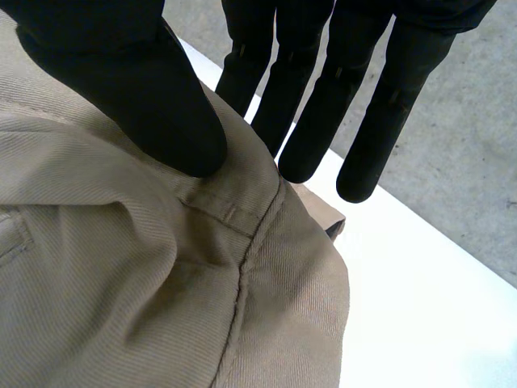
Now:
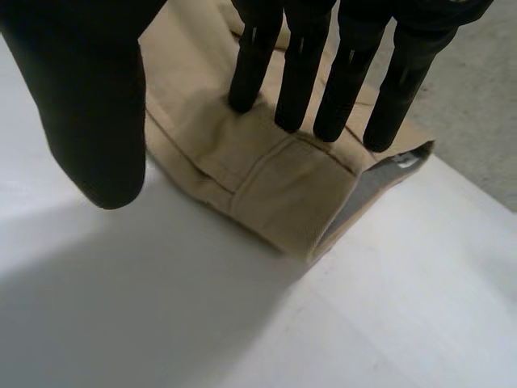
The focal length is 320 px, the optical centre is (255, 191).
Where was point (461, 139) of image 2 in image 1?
[437, 196]
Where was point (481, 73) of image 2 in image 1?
[451, 133]
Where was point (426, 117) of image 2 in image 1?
[401, 173]
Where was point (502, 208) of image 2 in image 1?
[481, 266]
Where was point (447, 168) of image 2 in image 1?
[425, 225]
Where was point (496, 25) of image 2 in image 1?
[462, 89]
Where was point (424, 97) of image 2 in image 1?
[399, 154]
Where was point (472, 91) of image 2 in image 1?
[444, 150]
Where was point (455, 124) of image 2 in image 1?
[430, 180]
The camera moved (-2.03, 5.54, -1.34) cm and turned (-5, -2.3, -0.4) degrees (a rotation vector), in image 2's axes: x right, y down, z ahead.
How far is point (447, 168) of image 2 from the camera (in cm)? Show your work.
In image 1: (425, 225)
Lens distortion: small
Without the rotation = (425, 225) rotated by (5, 2.3, 0.4) degrees = (441, 199)
Disparity in y = 199 - 168 = 31 px
Pixels from centre = 199 - 191 = 8 px
Depth = (focal length * move down - pixels from centre * move ahead) / disparity = (320 * 5.54 - 8 * (-1.34)) / 31 = (1772.8 - (-10.72)) / 31 = 1783.52 / 31 = 57.5 cm
